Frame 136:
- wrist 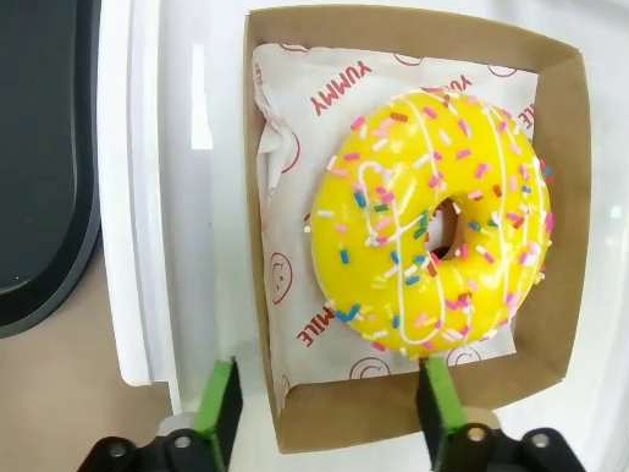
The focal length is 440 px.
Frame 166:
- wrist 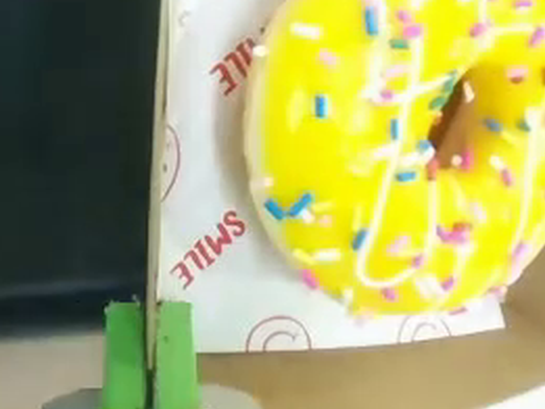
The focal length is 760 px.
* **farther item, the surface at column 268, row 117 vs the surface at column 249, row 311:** The surface at column 249, row 311.
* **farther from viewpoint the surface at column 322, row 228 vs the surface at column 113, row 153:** The surface at column 113, row 153.
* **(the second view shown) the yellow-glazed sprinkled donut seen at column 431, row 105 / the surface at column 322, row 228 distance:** 3.0 cm.
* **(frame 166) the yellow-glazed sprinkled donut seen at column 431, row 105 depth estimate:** 13.5 cm.
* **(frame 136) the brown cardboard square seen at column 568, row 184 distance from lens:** 15.7 cm.
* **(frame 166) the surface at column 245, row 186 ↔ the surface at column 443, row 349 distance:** 7.1 cm.
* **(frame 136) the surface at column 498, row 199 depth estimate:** 13.6 cm.
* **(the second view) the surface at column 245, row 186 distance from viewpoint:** 15.5 cm.
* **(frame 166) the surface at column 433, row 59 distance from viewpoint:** 13.1 cm.
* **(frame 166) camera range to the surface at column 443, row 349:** 18.6 cm.
